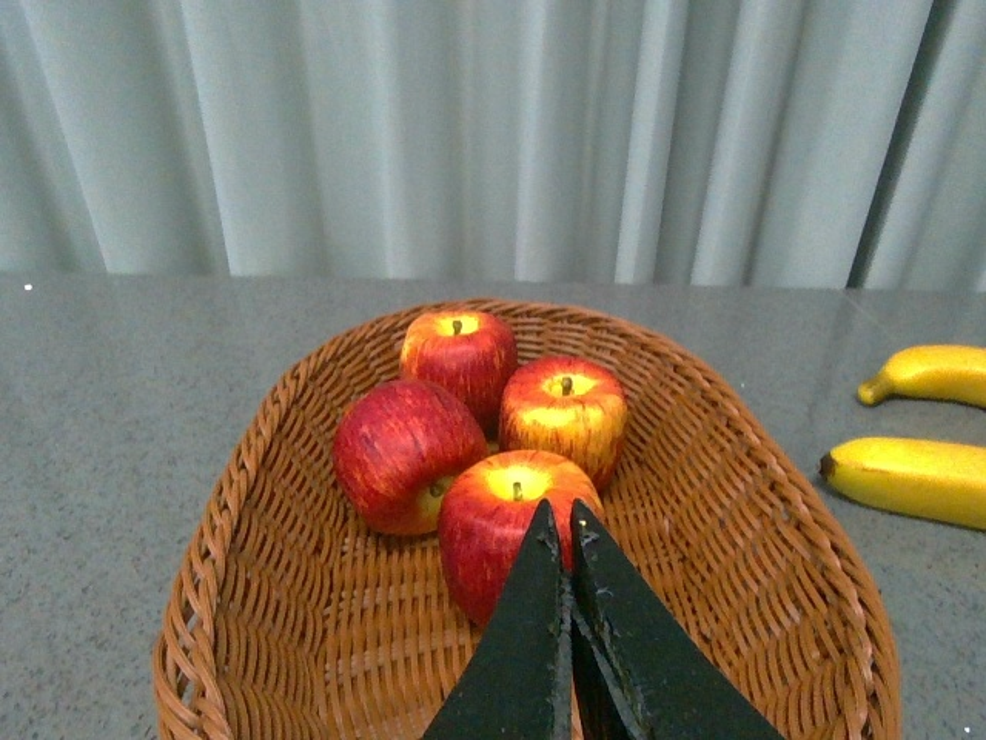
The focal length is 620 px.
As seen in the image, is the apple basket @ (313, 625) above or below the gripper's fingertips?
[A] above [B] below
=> B
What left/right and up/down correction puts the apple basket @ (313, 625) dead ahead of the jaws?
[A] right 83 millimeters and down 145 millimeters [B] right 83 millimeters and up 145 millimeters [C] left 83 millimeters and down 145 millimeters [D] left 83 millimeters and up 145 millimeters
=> C
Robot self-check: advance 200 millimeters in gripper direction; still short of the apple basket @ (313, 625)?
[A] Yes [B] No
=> B
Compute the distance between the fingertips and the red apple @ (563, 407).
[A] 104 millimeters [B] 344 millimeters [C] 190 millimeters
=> C
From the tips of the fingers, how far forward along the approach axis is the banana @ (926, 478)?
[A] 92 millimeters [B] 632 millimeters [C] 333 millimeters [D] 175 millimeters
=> D
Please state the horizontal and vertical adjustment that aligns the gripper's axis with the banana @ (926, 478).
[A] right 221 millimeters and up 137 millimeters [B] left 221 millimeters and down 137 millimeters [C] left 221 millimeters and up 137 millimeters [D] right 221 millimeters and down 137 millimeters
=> D
